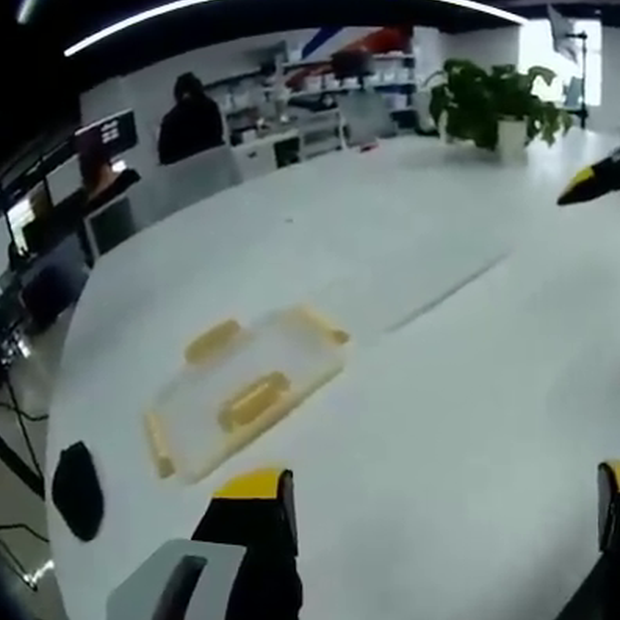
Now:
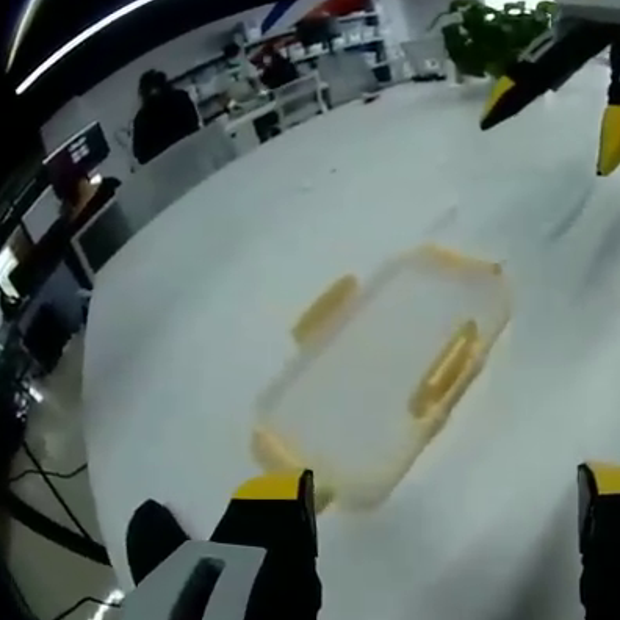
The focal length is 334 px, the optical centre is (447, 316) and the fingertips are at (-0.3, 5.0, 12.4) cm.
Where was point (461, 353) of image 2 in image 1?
[266, 393]
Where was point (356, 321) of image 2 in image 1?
[239, 354]
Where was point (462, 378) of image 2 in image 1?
[272, 412]
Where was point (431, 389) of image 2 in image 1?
[237, 412]
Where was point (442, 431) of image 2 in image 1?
[248, 447]
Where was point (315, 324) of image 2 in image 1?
[206, 351]
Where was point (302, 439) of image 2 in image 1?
[172, 429]
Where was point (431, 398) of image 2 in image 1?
[237, 420]
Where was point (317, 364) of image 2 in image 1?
[207, 379]
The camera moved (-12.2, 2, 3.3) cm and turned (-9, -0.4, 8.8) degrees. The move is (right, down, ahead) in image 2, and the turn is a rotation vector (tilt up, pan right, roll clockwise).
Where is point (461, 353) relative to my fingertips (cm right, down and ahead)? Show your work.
In image 1: (266, 393)
Lens distortion: too large to triangulate
Depth ≈ 17.0 cm
Right of the camera = (x - centre x) · depth / focal length = (461 - 447) · 17.0 / 334 = 0.7 cm
Down from the camera = (y - centre y) · depth / focal length = (353 - 316) · 17.0 / 334 = 1.9 cm
From the fingertips = (right, down, depth) - fingertips = (0.7, 1.9, 17.0) - (-0.3, 5.0, 12.4) = (1.0, -3.1, 4.6) cm
Between the fingers? no
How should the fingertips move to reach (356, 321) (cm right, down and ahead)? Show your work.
In image 1: (239, 354)
Lens distortion: too large to triangulate
Depth ≈ 23.3 cm
Right of the camera ≈ -6.5 cm
Down from the camera ≈ 0.4 cm
From the fingertips = (right, down, depth) - fingertips = (-6.5, 0.4, 23.3) - (-0.3, 5.0, 12.4) = (-6.2, -4.6, 10.9) cm
Between the fingers? no
